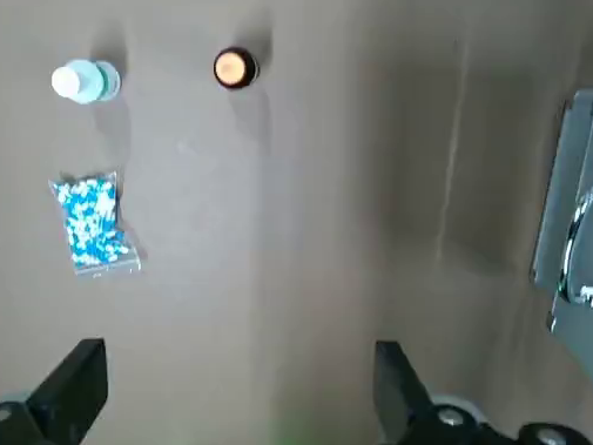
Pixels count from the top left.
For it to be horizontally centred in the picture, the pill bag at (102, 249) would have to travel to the right.
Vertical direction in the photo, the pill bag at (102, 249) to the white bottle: up.
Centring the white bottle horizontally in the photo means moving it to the right.
